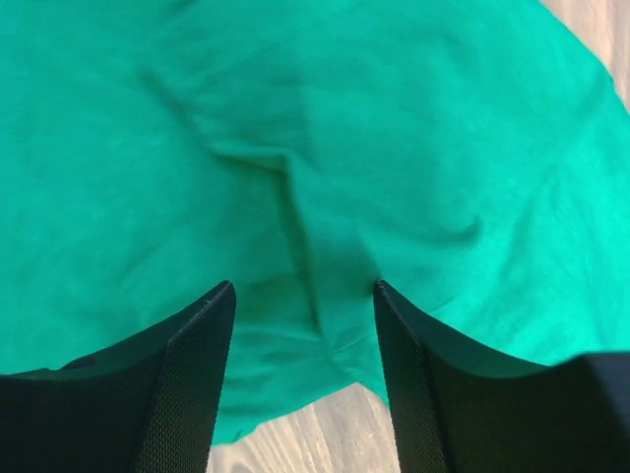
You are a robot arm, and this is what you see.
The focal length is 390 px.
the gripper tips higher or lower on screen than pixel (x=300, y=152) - Lower.
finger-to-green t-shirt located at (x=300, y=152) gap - 5.7 cm.
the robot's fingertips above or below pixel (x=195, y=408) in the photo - Above.
